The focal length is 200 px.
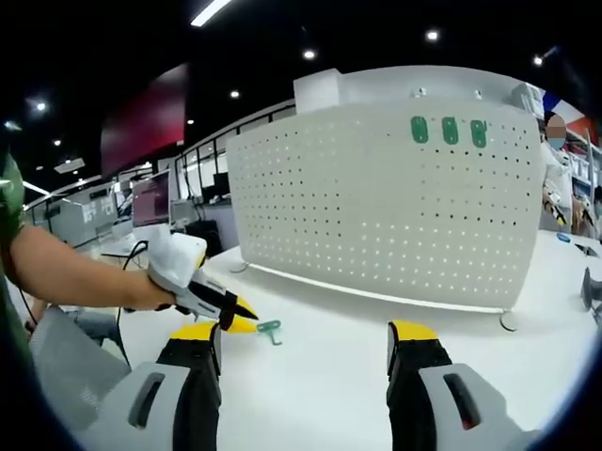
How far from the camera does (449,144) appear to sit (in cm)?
22.1

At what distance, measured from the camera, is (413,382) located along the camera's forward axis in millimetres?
51

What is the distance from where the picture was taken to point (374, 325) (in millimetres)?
298

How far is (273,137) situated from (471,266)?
1.528 ft

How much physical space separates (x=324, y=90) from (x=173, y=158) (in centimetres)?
528.5

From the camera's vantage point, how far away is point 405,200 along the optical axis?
29.1cm

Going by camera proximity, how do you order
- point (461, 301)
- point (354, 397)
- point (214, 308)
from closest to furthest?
point (354, 397) < point (214, 308) < point (461, 301)

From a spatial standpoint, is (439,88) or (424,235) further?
(439,88)

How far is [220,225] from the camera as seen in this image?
238.7 cm

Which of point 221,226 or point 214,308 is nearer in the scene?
point 214,308

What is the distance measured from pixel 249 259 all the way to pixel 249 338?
11.69 inches

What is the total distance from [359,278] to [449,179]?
25.1 cm

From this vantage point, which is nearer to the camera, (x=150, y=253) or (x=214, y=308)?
(x=150, y=253)

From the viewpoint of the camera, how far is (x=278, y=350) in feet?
0.879

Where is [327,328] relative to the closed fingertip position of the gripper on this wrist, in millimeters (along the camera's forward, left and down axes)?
(182, -29, 108)

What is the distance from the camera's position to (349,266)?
38.8 centimetres

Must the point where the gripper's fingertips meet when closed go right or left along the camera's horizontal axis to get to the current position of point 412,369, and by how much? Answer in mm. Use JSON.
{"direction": "right", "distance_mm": 32}

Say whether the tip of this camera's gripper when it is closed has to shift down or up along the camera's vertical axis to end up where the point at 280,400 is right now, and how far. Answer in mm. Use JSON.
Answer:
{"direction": "down", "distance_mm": 155}

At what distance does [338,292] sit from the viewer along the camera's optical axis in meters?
0.409

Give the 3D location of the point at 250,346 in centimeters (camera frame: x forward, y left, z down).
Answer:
(27.7, 8.7, 18.6)

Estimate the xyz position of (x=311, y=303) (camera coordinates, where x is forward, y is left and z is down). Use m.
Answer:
(0.385, -0.016, 0.143)

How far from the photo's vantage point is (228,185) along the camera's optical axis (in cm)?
274.9

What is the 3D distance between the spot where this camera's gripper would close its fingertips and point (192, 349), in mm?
86

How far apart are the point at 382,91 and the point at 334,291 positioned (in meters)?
2.830

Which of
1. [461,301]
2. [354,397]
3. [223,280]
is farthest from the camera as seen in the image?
[223,280]

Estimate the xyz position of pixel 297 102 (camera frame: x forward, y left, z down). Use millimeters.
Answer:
(2511, 96, -1929)

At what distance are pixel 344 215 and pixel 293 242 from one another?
0.143m
